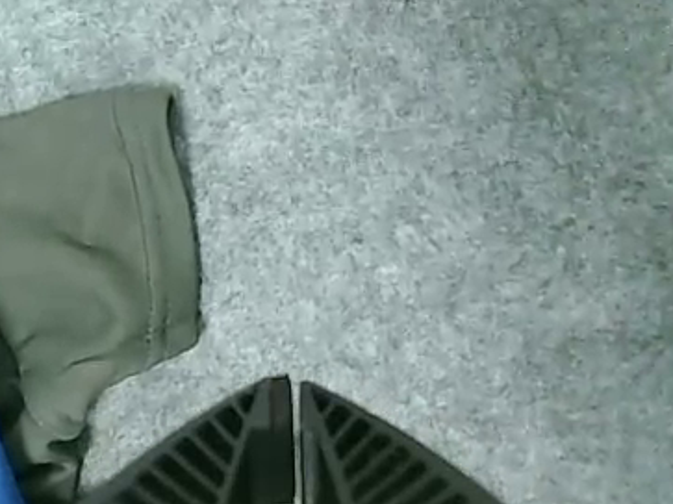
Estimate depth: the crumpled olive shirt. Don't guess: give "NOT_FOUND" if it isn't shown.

It's roughly 263 millimetres from the lens.

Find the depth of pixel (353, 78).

252 millimetres, roughly.

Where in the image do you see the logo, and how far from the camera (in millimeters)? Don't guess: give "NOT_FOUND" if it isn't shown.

NOT_FOUND

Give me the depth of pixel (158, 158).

It's about 259 millimetres away.

